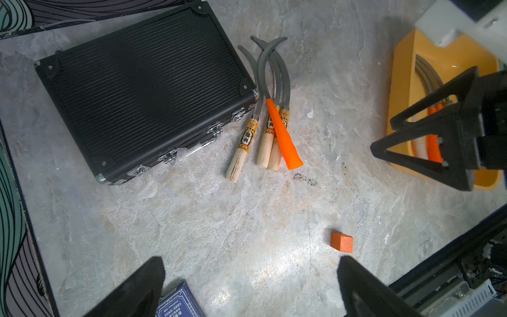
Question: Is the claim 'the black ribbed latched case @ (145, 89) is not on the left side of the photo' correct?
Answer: no

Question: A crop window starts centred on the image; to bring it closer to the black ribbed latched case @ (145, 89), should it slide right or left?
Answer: left

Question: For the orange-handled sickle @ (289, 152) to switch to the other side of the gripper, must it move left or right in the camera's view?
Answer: left

